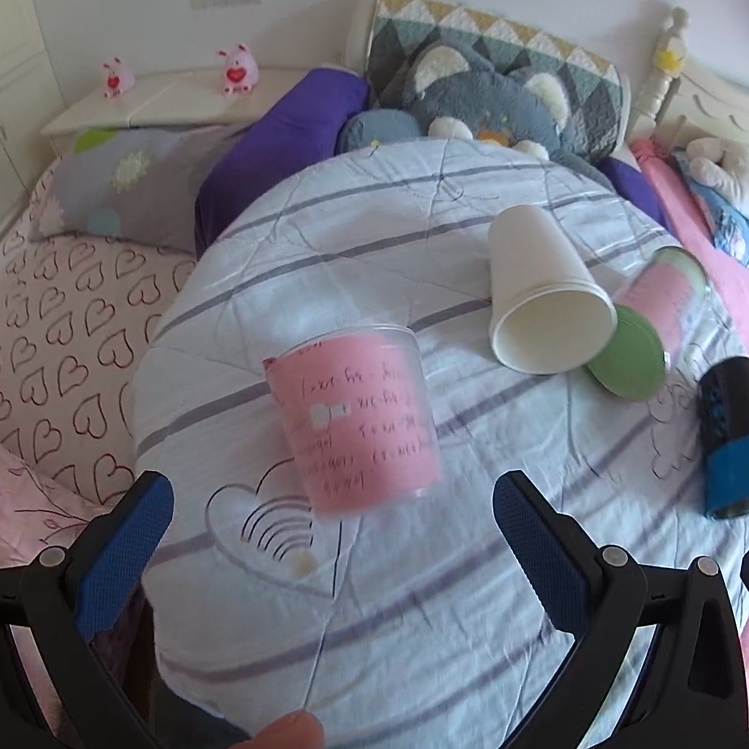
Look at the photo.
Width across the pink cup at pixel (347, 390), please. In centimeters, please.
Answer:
Just about 5.9 cm.
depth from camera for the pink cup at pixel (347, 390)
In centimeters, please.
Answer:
Close to 14.1 cm.
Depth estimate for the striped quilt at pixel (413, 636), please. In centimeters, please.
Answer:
14.2 cm from the camera.
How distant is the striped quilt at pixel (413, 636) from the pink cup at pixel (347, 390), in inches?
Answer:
I get 4.7 in.
